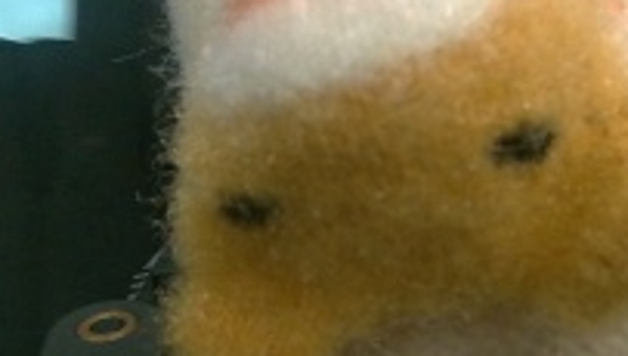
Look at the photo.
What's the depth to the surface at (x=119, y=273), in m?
0.143
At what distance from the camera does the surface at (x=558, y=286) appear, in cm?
6.0
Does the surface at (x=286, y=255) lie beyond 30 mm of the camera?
Yes
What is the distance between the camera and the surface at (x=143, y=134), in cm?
15.4
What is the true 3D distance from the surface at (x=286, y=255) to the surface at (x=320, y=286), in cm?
0.4
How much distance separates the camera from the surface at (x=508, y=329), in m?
0.062
